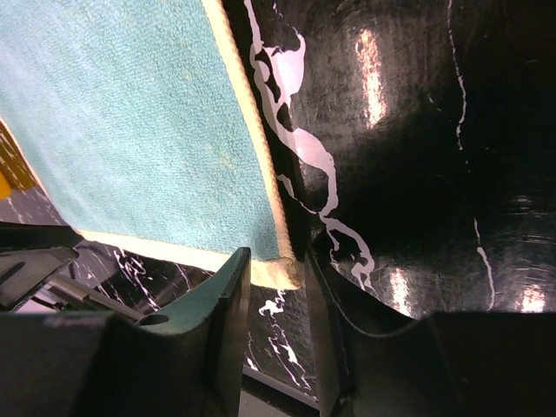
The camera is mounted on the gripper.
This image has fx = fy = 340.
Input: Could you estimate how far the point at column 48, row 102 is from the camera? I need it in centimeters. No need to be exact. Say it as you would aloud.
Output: Twenty centimetres
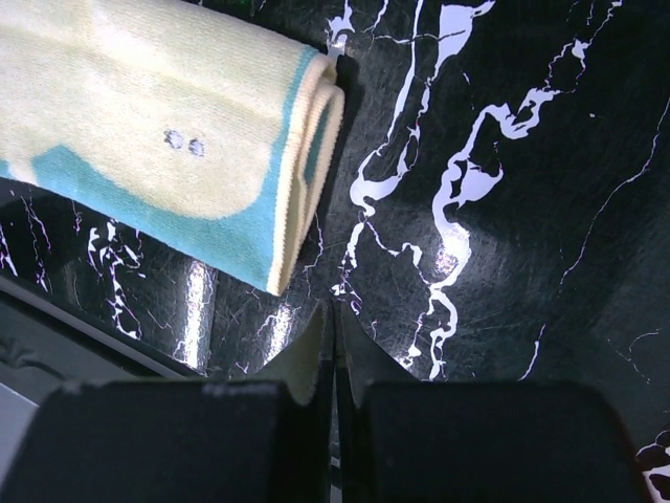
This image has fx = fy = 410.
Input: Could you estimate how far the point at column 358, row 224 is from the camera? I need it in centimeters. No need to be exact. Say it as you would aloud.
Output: Twenty-one centimetres
